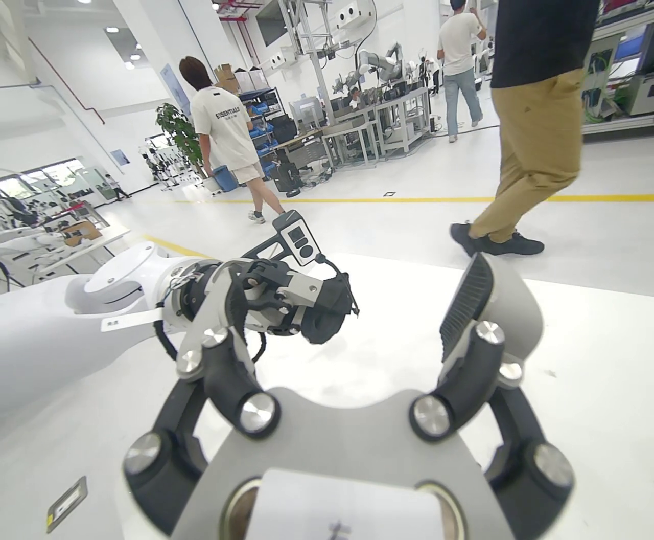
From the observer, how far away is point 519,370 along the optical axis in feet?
0.230

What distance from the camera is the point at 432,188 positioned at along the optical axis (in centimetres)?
249.8

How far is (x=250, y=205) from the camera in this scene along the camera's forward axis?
3928mm

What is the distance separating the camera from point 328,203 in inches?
119.79

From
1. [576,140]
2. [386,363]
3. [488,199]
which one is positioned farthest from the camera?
[488,199]

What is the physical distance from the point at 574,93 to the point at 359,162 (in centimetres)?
345.3

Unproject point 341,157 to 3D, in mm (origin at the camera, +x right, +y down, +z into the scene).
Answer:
(-100, -1773, 4249)

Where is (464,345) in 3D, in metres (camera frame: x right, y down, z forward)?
(0.037, 0.029, 0.071)

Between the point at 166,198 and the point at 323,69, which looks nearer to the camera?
the point at 323,69

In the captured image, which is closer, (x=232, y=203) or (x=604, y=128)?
(x=604, y=128)

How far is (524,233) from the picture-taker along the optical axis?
155.9 cm

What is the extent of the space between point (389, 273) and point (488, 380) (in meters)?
0.514

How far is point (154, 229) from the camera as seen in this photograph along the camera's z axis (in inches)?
164.06

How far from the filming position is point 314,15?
12.666ft

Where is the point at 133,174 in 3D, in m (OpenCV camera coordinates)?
(-5.205, -1.908, 5.541)

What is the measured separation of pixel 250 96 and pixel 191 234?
3009mm

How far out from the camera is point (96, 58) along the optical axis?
4.795m

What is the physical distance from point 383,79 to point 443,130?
1.616 m

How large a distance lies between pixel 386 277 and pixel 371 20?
635.9 cm

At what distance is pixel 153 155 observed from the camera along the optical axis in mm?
5701

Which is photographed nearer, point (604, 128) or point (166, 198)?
point (604, 128)

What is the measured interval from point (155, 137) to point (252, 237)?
5.250 m

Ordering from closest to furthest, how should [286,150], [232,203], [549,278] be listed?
1. [549,278]
2. [286,150]
3. [232,203]
